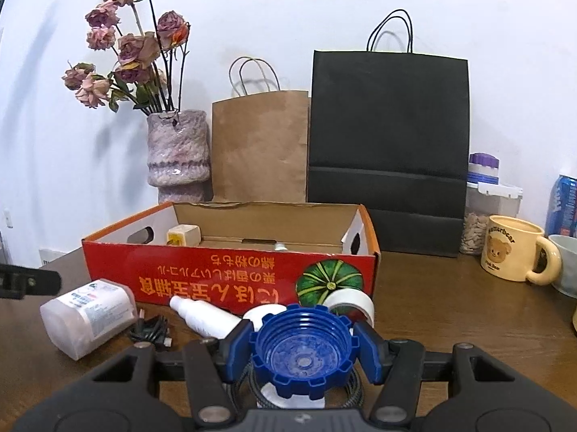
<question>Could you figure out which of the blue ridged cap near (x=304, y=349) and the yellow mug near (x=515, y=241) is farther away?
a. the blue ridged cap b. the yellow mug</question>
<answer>b.</answer>
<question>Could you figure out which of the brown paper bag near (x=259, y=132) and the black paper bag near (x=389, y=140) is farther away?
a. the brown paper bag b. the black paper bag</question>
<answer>a.</answer>
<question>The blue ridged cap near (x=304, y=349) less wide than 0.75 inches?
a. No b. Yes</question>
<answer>a.</answer>
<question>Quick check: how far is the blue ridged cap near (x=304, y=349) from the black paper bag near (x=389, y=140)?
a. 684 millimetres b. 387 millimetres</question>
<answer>b.</answer>
